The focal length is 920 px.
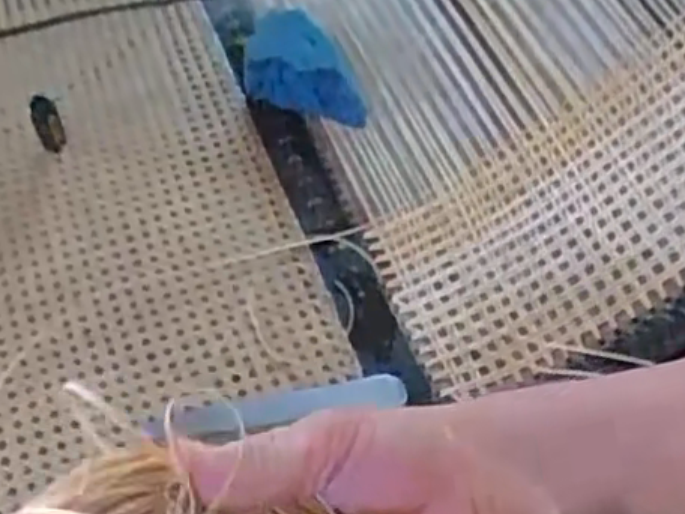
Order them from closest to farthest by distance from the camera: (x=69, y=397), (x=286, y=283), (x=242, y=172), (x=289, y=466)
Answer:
1. (x=289, y=466)
2. (x=69, y=397)
3. (x=286, y=283)
4. (x=242, y=172)

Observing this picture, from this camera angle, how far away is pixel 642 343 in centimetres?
60.9

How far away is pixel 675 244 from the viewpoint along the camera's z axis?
618 mm

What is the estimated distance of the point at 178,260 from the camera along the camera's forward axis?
70.4 cm

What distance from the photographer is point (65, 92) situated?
2.662 ft

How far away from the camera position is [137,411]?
0.62m

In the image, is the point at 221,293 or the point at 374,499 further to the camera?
the point at 221,293

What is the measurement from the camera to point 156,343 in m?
0.66

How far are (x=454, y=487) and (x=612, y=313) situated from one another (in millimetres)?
312

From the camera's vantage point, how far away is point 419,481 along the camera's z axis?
35.0 centimetres

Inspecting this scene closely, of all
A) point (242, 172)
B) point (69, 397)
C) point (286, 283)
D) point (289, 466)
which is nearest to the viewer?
point (289, 466)

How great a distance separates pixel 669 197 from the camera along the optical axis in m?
0.63

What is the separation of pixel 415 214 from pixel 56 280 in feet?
0.91

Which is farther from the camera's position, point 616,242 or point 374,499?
point 616,242

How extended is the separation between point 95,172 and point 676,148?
1.471 feet

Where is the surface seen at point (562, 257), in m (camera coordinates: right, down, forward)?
(0.155, 0.002, 0.656)

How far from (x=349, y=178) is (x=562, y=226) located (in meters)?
0.18

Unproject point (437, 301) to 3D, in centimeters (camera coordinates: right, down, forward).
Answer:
(6.9, 3.3, 67.4)

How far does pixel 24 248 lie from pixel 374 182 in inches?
10.90

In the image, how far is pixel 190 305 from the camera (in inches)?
26.72

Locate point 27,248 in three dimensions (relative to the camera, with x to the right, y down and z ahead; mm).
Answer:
(-242, -6, 707)

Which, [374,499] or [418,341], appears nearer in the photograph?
[374,499]

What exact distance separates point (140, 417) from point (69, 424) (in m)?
0.05
